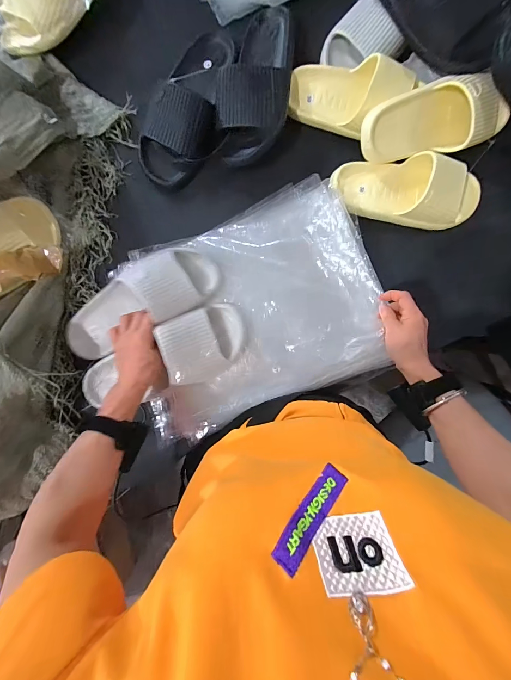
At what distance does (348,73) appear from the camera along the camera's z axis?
507 millimetres

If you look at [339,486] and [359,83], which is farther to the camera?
[359,83]

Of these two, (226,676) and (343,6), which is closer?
(226,676)

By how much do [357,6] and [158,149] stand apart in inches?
15.78

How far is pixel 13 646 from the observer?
18.0 cm

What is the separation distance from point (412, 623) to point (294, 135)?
0.626m

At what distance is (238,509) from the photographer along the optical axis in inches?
7.28

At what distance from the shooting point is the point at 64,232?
0.509m

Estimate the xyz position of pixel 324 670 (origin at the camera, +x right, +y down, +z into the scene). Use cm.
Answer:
(2.8, 13.2, 12.1)

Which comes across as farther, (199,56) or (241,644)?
(199,56)

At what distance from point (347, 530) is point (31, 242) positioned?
561 millimetres

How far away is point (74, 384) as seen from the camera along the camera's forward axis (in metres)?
0.515

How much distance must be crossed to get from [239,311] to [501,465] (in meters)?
0.382

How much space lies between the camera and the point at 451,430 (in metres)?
0.362

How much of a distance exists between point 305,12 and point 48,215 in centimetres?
55.3

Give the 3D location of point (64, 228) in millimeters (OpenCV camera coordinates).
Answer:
(-320, -187, 508)

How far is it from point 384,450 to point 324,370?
27.2cm

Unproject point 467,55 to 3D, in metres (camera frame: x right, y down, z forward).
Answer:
(0.314, -0.422, 0.450)

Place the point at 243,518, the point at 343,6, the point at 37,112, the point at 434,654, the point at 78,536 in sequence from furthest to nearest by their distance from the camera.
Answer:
the point at 343,6 > the point at 37,112 > the point at 78,536 > the point at 243,518 > the point at 434,654

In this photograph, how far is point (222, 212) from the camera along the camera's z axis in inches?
20.68

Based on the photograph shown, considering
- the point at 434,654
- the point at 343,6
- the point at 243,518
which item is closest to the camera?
the point at 434,654

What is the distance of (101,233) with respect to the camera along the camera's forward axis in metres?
0.523

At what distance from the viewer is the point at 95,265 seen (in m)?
0.523
